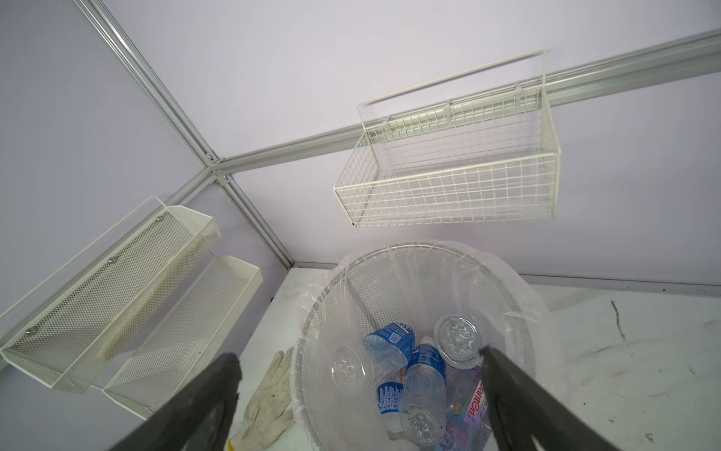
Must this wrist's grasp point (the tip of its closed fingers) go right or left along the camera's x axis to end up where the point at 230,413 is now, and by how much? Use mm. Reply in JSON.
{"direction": "left", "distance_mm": 43}

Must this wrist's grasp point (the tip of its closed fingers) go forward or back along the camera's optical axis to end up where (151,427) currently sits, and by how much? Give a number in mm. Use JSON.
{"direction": "back", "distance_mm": 33}

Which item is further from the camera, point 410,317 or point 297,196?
point 297,196

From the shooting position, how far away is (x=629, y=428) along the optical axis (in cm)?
36.0

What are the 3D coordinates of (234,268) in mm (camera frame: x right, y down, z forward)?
(-332, 128, 690)

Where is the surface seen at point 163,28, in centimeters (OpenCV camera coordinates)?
(-37.7, -34.7, 49.3)

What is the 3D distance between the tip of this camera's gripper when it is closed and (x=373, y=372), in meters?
0.381

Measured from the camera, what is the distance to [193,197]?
66.7cm

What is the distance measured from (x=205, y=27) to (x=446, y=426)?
0.731 m

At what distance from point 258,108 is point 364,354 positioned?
496 millimetres

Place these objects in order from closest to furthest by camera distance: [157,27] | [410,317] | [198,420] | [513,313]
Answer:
[198,420] < [513,313] < [410,317] < [157,27]

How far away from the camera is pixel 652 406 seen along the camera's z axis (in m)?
0.366

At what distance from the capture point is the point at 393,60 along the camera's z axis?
1.255 feet

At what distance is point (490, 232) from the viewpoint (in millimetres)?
543

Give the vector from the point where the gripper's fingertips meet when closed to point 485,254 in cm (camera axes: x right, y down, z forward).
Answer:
(16.0, -0.9, 21.7)

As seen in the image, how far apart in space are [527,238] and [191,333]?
0.795 meters

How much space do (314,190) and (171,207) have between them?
0.327 meters

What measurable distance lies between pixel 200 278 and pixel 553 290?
0.819 meters

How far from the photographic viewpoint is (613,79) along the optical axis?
1.006 feet

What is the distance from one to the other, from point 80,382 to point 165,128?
501mm

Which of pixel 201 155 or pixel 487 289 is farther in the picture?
pixel 201 155

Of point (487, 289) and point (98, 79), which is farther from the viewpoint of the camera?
point (98, 79)

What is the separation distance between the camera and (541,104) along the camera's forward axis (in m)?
0.337

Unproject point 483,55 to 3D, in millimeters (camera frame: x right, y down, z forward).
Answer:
(172, -205, 341)

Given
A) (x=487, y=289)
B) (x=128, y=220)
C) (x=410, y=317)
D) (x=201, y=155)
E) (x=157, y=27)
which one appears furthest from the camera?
(x=201, y=155)

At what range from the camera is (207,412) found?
0.251 feet

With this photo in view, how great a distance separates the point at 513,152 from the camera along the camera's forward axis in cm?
40.6
